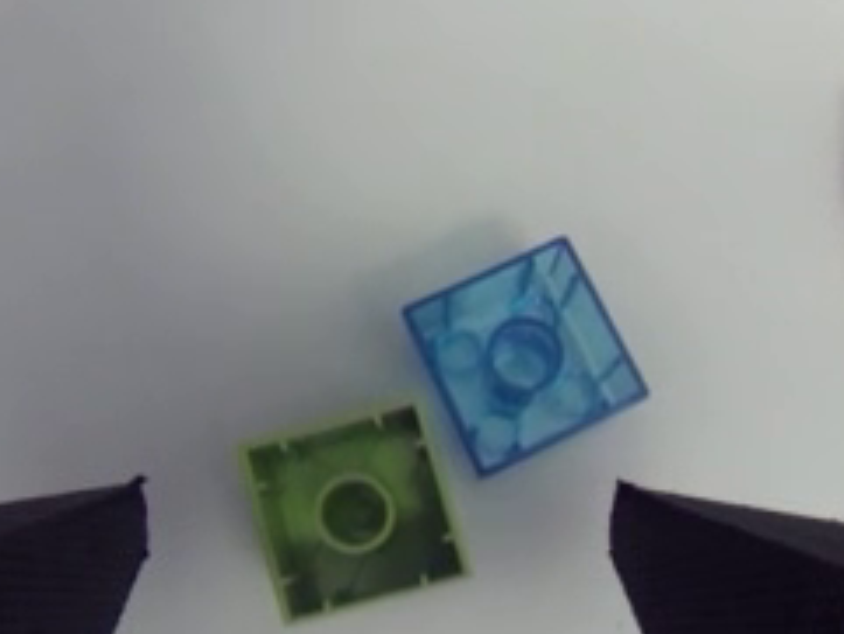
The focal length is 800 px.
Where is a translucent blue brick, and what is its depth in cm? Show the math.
Position in the image: (516, 338)
Endpoints: (441, 394), (604, 313)
Span in pixels = √((604 − 441)² + (394 − 313)²) = 182 px
Physical span ≈ 3.1 cm
Depth = focal length × physical span / span in pixels = 800 × 3.1 / 182 = 13.6 cm
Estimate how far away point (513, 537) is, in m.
0.142
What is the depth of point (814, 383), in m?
0.146
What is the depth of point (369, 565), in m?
0.125
